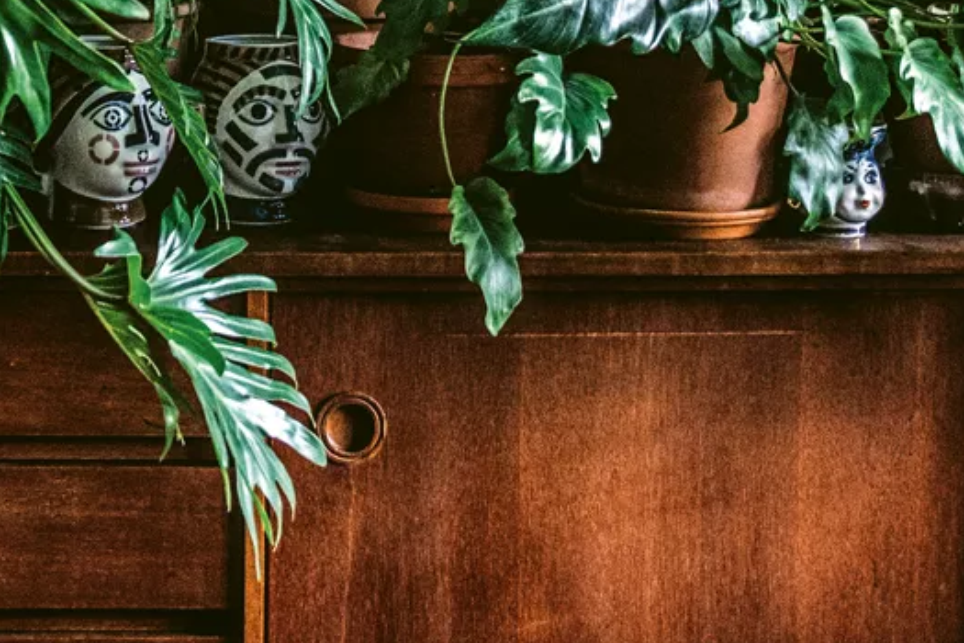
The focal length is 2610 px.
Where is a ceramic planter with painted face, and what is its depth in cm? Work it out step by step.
Location: (259, 122)
Opposite edges: (246, 35), (274, 223)
Size in the image = √((274 - 246)² + (223 - 35)²) = 190 px
True size ≈ 16.3 cm
Depth = focal length × true size / size in the image = 2610 × 16.3 / 190 = 223.9 cm
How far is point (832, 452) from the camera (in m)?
2.22
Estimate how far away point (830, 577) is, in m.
2.22
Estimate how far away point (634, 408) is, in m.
2.21
